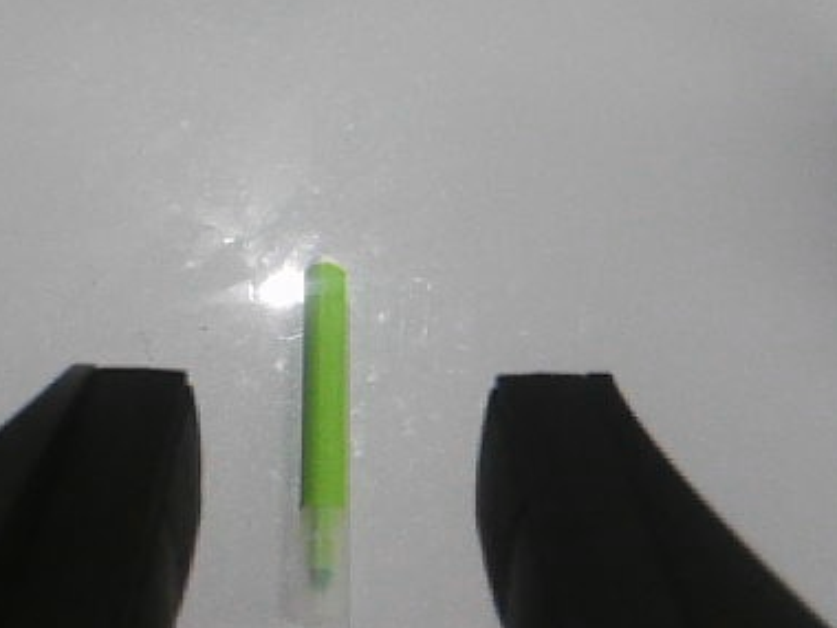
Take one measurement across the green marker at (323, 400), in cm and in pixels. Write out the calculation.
Actual size ≈ 12.6 cm
Endpoints: (323, 261), (323, 622)
Size in the image = 622 - 261 = 361 px
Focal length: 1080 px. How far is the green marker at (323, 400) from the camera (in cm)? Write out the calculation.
Distance = focal length · actual size / size in the image = 1080 · 12.6 / 361 = 37.7 cm
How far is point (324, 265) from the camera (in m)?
0.41
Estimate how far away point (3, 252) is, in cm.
43.6
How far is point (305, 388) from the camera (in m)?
0.39
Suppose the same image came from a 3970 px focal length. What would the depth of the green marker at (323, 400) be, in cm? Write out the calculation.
Distance = focal length · actual size / size in the image = 3970 · 12.6 / 361 = 138.6 cm
